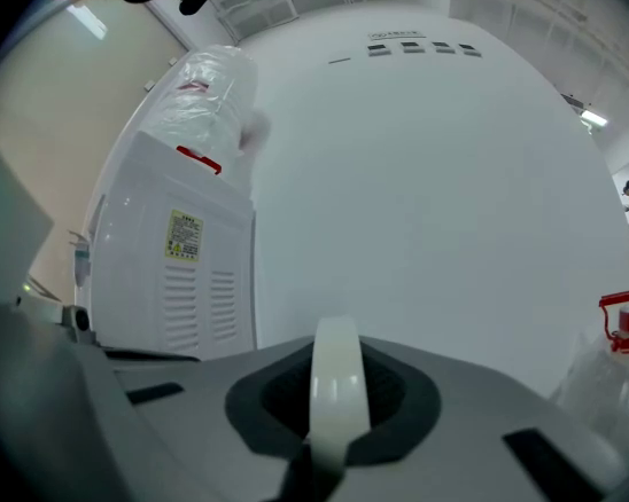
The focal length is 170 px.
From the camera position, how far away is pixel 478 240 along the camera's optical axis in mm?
234

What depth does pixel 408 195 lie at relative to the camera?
294 millimetres

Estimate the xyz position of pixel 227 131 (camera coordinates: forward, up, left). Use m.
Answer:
(0.347, 0.282, 0.213)

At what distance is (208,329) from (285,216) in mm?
265

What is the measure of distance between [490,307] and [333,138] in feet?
1.619

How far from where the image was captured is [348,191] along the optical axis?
33.7 centimetres

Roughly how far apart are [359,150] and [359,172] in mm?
61

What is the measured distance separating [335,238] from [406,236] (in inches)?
5.22

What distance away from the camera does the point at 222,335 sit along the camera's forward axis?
0.278 m

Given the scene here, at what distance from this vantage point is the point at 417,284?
0.263 m

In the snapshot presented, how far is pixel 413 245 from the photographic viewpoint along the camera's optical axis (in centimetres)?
27.6

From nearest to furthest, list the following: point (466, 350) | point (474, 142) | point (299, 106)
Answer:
1. point (466, 350)
2. point (474, 142)
3. point (299, 106)

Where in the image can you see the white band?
[336, 399]

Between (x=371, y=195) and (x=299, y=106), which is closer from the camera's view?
(x=371, y=195)

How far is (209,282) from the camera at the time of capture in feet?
0.894

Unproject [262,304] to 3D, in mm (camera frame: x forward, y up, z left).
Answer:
(357, -113, 112)

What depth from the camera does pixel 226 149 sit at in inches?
14.00

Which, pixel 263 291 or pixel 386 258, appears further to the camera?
pixel 263 291
